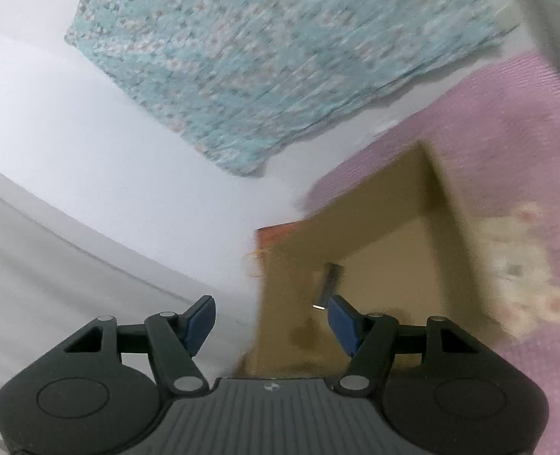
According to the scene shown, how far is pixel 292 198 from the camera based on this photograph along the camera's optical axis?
1.379 meters

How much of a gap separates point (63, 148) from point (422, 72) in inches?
48.40

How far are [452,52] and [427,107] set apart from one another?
482 mm

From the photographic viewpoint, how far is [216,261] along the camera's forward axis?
39.24 inches

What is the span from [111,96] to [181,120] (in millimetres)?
332

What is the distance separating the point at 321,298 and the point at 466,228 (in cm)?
29.4

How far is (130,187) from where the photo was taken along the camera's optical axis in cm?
88.4

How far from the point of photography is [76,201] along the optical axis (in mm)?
743

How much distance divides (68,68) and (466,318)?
4.747ft

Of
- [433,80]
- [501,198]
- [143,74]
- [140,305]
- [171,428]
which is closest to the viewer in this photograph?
[171,428]

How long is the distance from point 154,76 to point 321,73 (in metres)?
0.617

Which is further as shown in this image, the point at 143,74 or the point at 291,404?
the point at 143,74

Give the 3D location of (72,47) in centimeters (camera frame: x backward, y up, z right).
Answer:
(-77.5, 77.6, -87.1)

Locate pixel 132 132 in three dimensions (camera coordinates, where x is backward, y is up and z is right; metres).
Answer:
(-0.963, 0.378, -0.577)

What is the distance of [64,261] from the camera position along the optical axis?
918 millimetres

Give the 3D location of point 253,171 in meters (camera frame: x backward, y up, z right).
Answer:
(-1.276, 0.254, -0.118)

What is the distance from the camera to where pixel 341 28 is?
2.248 feet

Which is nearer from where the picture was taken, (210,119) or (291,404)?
(291,404)

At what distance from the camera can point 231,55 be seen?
810 mm

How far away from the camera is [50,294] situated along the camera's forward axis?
0.847 metres

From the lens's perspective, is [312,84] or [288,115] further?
[288,115]

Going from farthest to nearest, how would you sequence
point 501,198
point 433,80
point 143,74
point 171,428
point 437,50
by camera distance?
point 143,74 > point 433,80 > point 437,50 > point 501,198 > point 171,428

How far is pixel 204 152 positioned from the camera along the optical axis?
115.1 centimetres
